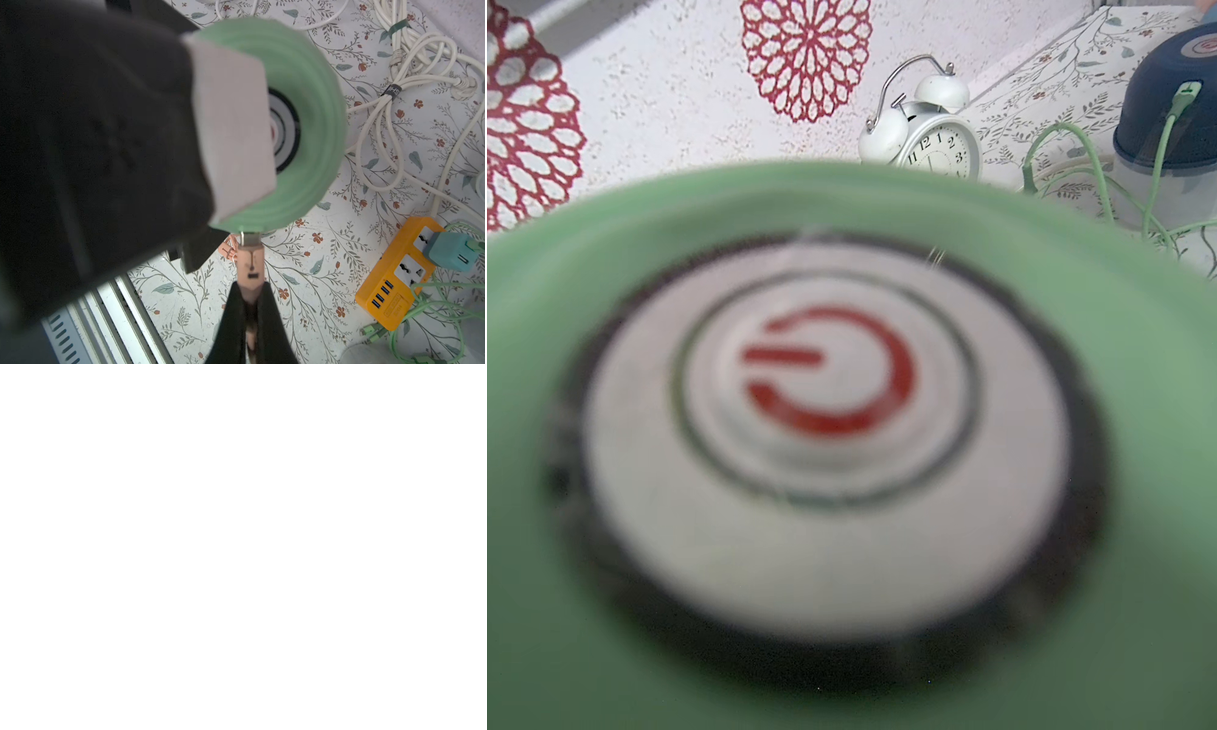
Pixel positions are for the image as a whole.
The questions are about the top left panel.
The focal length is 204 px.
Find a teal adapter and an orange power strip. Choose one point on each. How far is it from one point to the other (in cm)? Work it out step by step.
Teal adapter: at (449, 252), depth: about 25.6 cm
Orange power strip: at (400, 274), depth: about 28.9 cm
Gap across the image: about 5.5 cm
Depth gap = 28.9 - 25.6 = 3.3 cm
Distance = sqrt(gap across the image^2 + depth gap^2) = sqrt(5.5^2 + 3.3^2) = 6.4 cm
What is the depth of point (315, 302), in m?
0.312
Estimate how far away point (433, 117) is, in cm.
36.3
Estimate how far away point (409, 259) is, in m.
0.292
